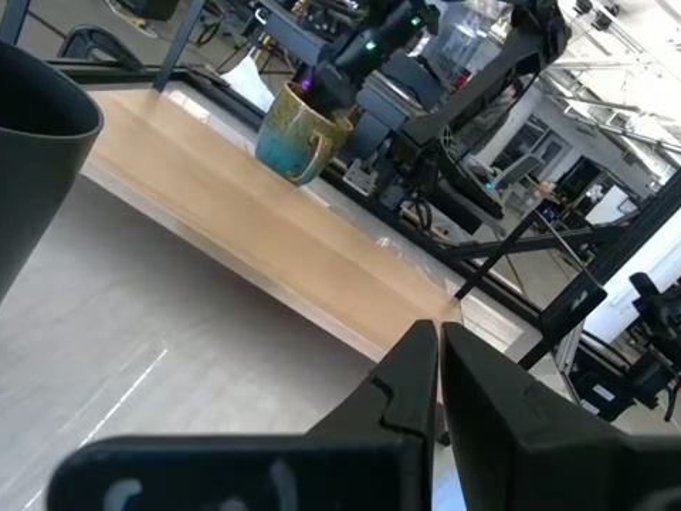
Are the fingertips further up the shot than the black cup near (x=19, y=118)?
no
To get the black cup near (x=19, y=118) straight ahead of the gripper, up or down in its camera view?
up
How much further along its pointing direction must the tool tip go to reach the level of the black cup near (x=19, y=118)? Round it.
11 cm
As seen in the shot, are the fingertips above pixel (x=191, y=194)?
no
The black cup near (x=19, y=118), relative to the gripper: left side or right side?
left
